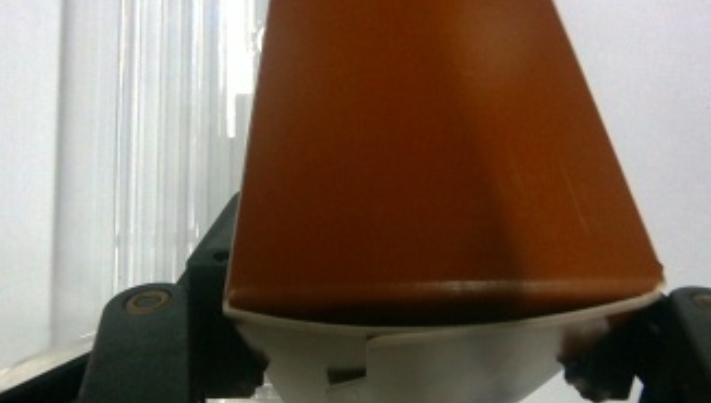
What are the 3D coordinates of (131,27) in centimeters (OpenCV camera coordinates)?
(-10.2, -8.0, 21.6)

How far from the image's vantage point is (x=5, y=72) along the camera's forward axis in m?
0.224

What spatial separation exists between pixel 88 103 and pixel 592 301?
0.225 metres

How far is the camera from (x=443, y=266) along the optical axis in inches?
2.63

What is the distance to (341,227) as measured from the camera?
7.0 centimetres

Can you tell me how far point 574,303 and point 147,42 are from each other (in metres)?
0.213

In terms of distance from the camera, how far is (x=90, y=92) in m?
0.218

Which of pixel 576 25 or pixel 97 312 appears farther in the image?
pixel 97 312

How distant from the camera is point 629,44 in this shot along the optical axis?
0.187 metres

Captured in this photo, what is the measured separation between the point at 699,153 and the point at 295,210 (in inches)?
7.14

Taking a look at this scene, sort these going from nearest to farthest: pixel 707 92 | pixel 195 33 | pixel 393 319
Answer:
pixel 393 319, pixel 707 92, pixel 195 33

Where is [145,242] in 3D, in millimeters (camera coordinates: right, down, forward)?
(-94, 18, 211)

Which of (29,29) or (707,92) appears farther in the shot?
(29,29)

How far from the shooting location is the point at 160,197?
21.0 cm

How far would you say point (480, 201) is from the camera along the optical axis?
7.2 cm

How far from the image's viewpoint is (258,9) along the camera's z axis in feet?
0.684

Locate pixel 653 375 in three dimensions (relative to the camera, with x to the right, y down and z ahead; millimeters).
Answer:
(47, 27, 73)

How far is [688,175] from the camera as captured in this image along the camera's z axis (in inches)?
7.16

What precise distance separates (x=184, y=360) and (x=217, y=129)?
16.1 centimetres

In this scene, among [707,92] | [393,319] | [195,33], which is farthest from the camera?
[195,33]

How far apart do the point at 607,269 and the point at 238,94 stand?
17.4 centimetres

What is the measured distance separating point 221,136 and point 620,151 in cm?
16.5
